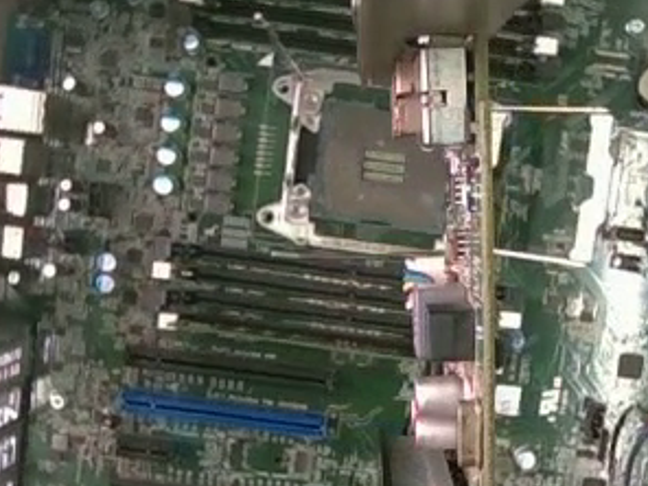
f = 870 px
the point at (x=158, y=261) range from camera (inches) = 14
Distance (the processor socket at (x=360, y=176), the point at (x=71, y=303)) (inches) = 5
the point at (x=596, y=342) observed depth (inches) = 15
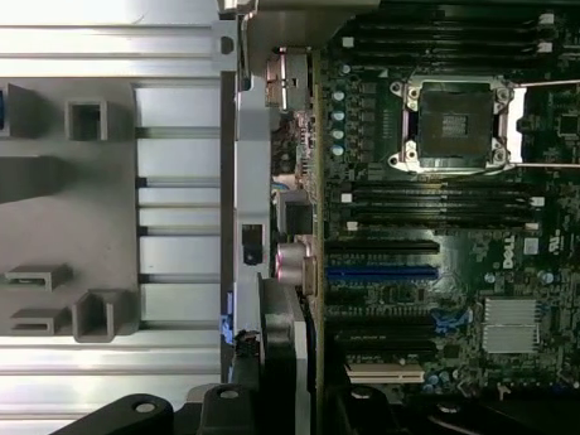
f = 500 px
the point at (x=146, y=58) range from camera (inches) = 15
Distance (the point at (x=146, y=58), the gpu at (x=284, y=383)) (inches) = 13
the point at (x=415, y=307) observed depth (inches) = 16
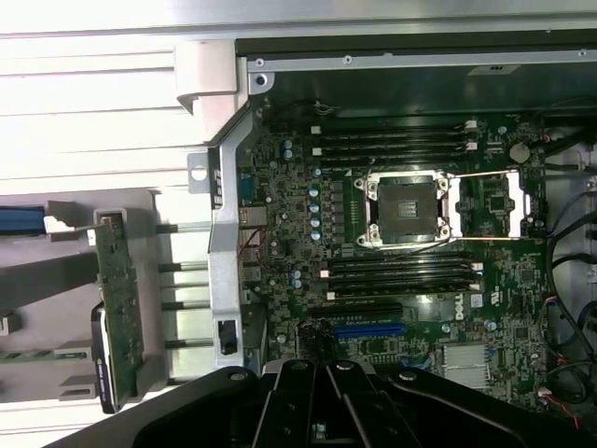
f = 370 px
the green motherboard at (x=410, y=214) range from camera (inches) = 14
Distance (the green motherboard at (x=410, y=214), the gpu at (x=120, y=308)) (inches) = 11
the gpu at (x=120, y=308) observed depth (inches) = 12
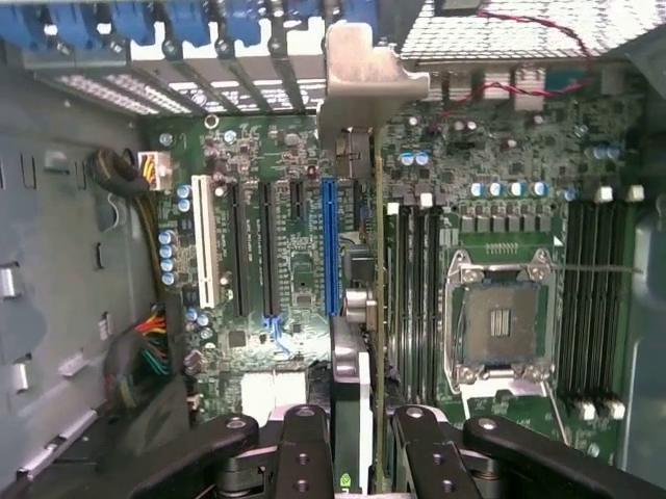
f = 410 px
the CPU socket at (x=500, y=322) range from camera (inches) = 11
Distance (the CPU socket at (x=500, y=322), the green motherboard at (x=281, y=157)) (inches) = 7
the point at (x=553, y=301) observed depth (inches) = 11
